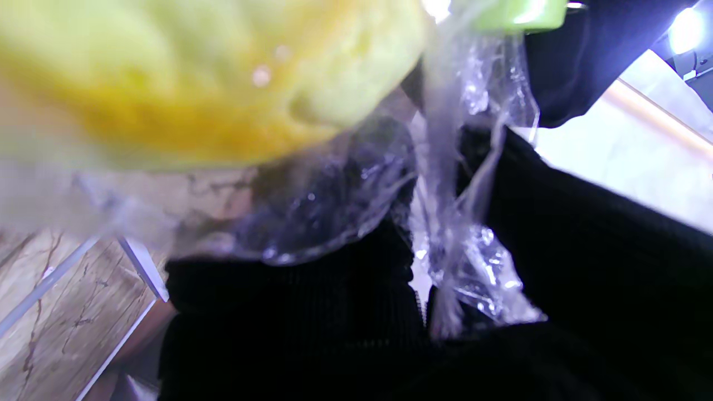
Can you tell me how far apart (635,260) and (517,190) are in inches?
0.95

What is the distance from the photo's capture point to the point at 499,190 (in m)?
0.073

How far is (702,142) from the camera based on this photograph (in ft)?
2.782

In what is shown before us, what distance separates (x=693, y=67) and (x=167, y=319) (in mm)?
3528

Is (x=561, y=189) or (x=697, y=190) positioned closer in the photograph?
(x=561, y=189)

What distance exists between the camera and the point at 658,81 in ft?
2.871

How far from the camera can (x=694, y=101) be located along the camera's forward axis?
2.931 ft

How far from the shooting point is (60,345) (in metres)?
0.249

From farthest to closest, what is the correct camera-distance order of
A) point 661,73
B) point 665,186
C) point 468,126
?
point 661,73
point 665,186
point 468,126

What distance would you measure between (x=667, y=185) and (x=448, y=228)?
1020 millimetres

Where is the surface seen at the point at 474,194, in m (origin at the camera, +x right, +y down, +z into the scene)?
(0.031, -0.002, 0.079)

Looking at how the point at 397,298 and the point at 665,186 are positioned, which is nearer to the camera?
the point at 397,298

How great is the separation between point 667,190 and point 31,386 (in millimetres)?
1180

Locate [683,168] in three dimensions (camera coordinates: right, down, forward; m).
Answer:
(0.873, -0.084, 0.792)

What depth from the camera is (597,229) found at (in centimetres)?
5.5

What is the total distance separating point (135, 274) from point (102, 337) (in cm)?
8.3

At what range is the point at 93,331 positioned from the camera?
0.291m

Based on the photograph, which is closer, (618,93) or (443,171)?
(443,171)

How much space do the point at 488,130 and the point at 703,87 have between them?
3309 millimetres

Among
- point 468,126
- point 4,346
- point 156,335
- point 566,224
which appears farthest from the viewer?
point 156,335

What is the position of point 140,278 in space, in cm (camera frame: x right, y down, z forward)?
(-23.6, 8.6, 33.1)

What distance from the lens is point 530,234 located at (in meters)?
0.065

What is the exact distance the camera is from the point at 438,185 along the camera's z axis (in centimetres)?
8.2
